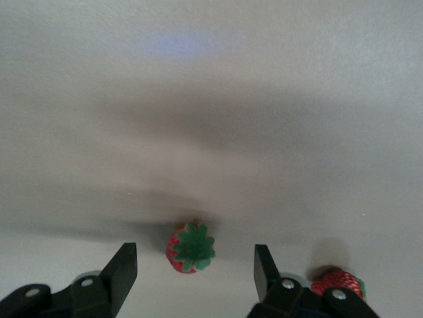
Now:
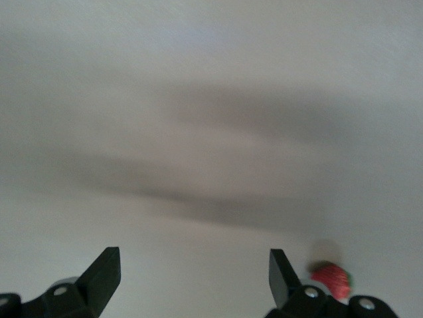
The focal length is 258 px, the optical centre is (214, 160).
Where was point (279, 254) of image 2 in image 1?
on the gripper
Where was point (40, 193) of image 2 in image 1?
out of view
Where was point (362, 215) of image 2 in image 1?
[378, 207]
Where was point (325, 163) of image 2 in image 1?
[340, 138]
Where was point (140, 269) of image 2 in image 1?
hidden
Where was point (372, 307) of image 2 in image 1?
on the gripper
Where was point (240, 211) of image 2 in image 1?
[225, 205]
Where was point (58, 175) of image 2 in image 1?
out of view
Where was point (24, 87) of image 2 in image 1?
out of view
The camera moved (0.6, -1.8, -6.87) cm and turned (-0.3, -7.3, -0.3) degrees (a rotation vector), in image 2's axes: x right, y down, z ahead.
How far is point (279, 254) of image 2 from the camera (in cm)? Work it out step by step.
Same point in image 1: it moves with the camera, so can't triangulate
Depth ≈ 13.7 cm
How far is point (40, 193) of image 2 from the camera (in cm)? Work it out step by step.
Same point in image 1: out of view, so can't triangulate
Depth ≈ 23.5 cm
